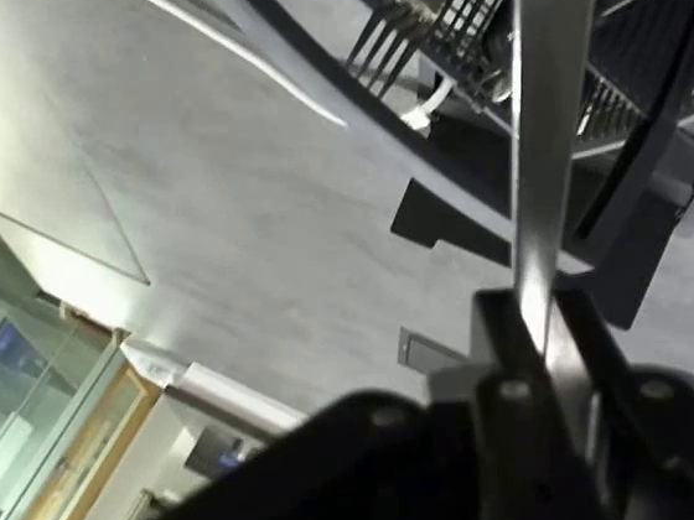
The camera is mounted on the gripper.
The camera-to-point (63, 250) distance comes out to 166.8 centimetres.
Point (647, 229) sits 68.7 centimetres from the camera.
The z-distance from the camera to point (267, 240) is 111.8 centimetres.
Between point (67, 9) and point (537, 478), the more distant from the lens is point (67, 9).
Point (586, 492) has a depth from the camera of 9.7 centimetres.
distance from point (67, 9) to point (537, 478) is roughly 84.3 centimetres
